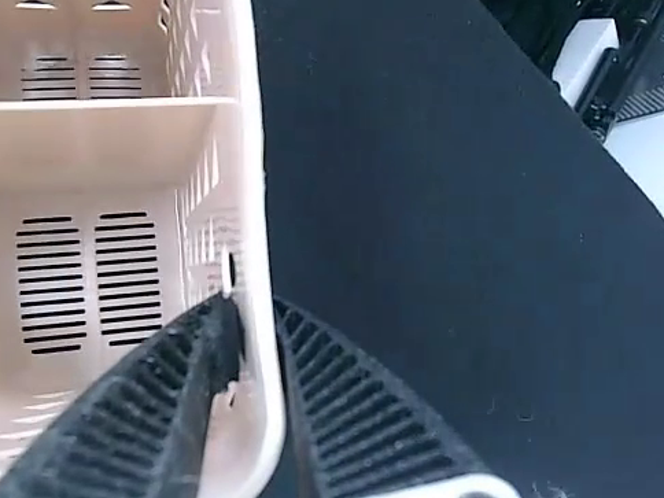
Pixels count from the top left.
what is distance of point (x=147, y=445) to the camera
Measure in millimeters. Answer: 91 mm
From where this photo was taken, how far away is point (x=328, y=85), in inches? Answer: 11.5 in
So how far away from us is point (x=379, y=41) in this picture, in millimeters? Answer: 305 mm
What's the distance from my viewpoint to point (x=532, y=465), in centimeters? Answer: 32.9 cm
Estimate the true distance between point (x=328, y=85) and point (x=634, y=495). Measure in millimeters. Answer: 275 mm
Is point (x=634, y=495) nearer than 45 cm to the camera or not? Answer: Yes
